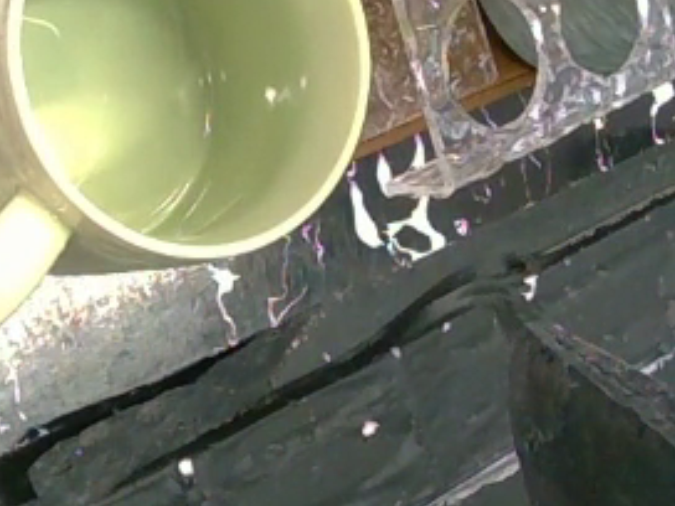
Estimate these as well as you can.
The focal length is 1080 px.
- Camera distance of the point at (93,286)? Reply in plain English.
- 33.9 centimetres.
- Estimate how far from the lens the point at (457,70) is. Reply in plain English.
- 28.9 centimetres.
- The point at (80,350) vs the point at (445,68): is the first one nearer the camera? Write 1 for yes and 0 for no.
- 0
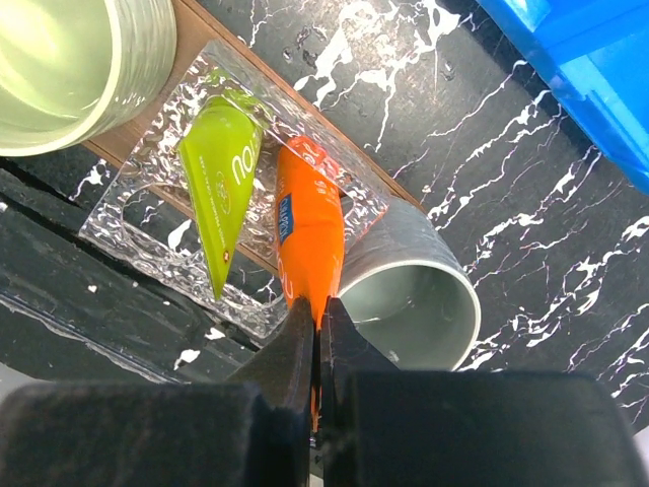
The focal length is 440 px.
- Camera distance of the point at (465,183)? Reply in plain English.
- 32.1 centimetres.
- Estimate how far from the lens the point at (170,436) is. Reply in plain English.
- 3.1 centimetres.
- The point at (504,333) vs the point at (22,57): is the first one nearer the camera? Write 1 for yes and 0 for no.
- 0
